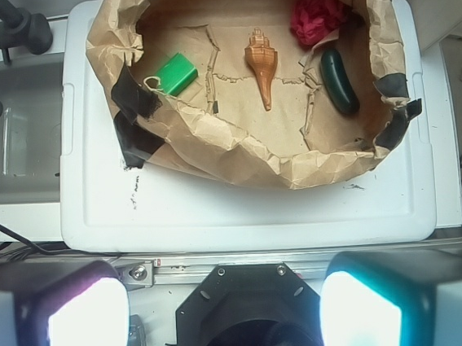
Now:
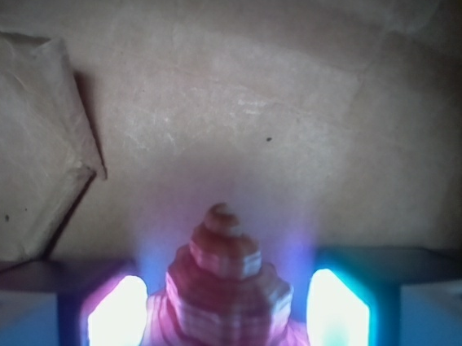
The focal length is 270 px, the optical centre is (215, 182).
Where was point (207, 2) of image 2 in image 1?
[226, 16]
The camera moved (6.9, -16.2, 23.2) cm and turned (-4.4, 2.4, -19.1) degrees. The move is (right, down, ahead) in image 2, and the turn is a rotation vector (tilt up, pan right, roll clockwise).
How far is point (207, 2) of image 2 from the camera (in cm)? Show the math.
Same point in image 1: (226, 16)
Lens distortion: too large to triangulate
Estimated depth ≈ 6.0 cm
